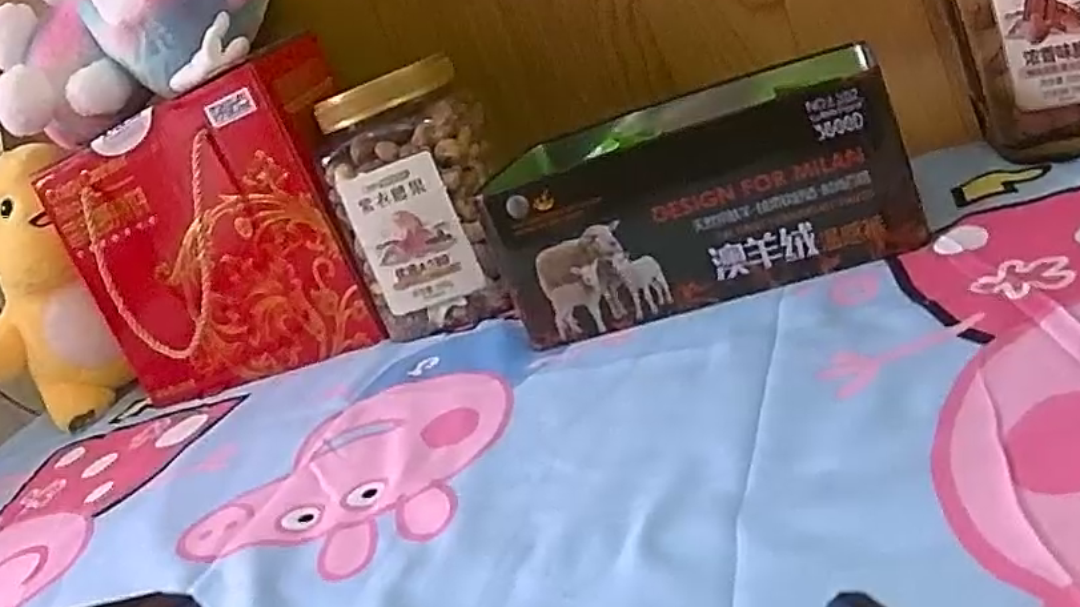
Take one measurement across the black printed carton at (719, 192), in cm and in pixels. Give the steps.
Actual size ≈ 19.6 cm
Endpoints: (497, 255), (902, 141)
Size in the image = √((902 − 497)² + (255 − 141)²) = 421 px
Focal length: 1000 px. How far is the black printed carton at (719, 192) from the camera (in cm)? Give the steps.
Depth = focal length × actual size / size in the image = 1000 × 19.6 / 421 = 46.6 cm
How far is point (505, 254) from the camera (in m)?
0.476
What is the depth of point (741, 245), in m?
0.440
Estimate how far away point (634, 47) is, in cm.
62.2
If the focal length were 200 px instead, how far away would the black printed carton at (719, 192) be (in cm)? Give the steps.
Depth = focal length × actual size / size in the image = 200 × 19.6 / 421 = 9.3 cm
